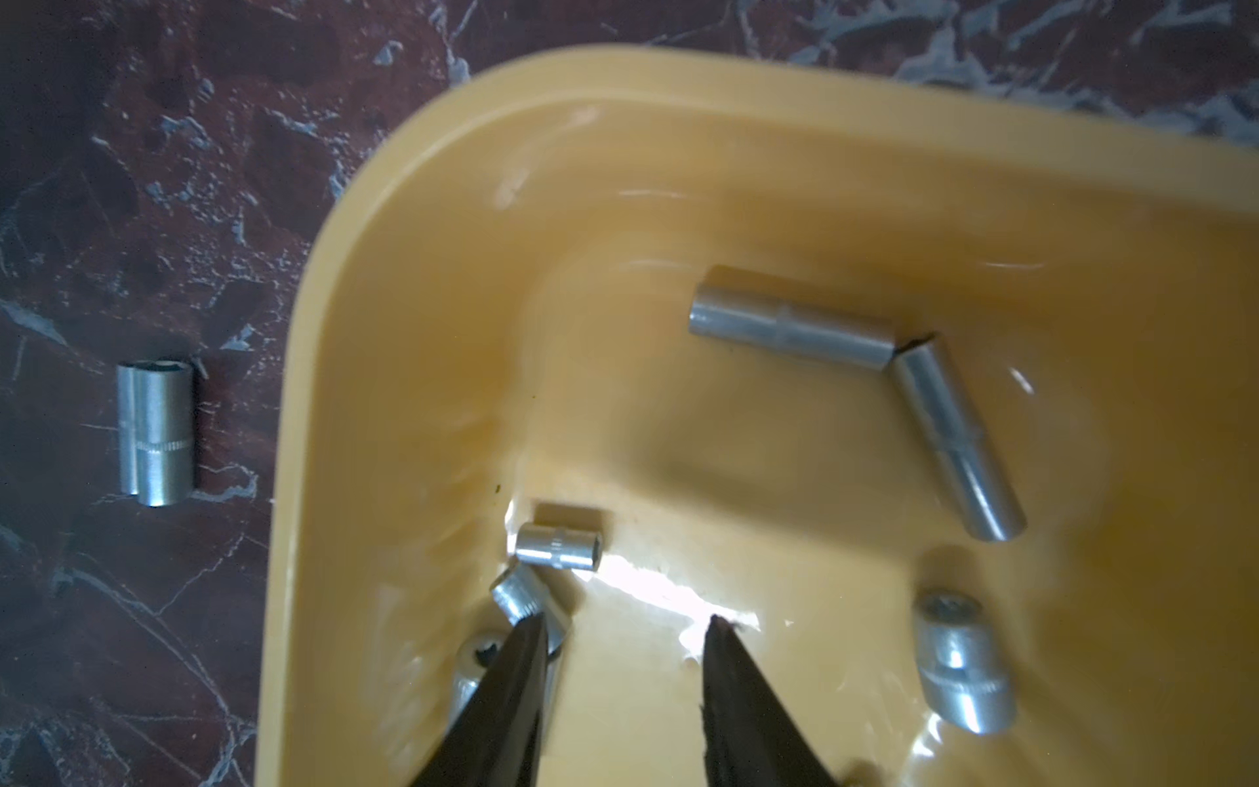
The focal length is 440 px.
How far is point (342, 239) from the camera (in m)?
0.07
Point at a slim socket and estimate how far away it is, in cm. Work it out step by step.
Pixel: (749, 318)
Endpoints: (691, 307), (894, 349)
Apparent span = √((894 − 691)² + (349 − 307)²) = 207 px
Actual span ≈ 4.6 cm
Distance = focal length × actual span ÷ apparent span = 440 × 4.6 ÷ 207 = 9.8 cm
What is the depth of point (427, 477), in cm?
10.4
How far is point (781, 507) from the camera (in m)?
0.12
